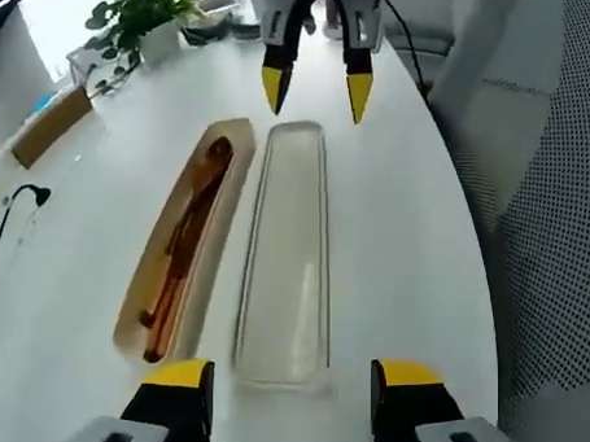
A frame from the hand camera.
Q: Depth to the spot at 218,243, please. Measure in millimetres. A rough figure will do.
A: 197 millimeters
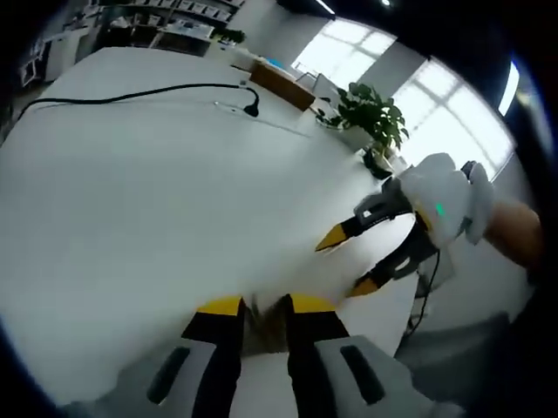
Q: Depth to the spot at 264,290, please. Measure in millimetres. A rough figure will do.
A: 159 millimeters
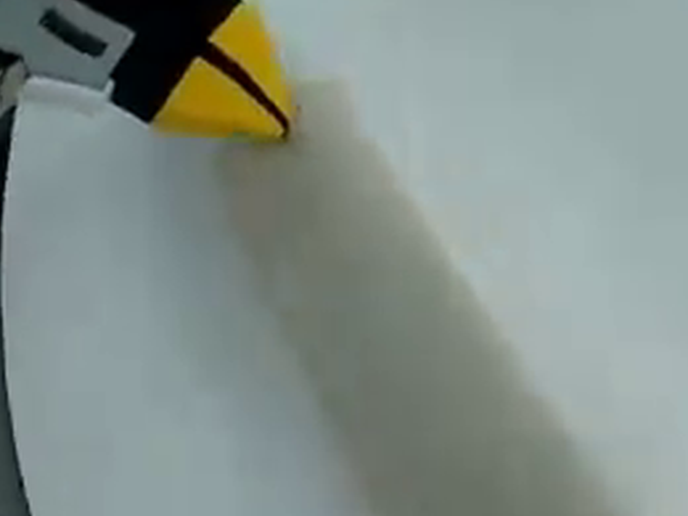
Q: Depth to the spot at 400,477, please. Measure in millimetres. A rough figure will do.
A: 169 millimeters
